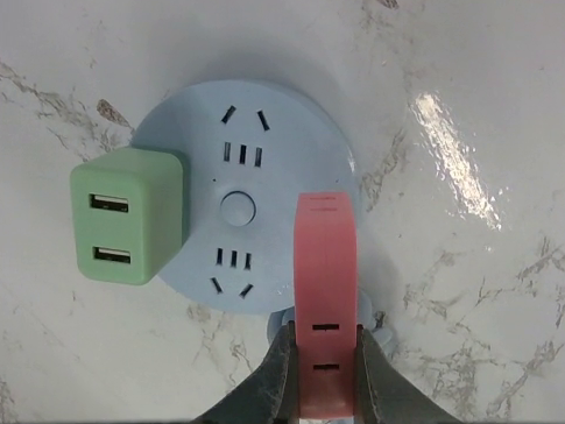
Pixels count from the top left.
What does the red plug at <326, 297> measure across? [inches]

Something like 0.6 in.

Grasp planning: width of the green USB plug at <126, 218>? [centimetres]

The green USB plug at <126, 218>: about 4.1 cm.

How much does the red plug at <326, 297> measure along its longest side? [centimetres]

About 6.6 cm.

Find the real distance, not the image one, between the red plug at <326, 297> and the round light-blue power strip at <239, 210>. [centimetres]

About 8.6 cm, straight-line.

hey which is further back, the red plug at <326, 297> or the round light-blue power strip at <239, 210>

the round light-blue power strip

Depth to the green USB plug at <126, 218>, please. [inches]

I'd say 5.8 in.

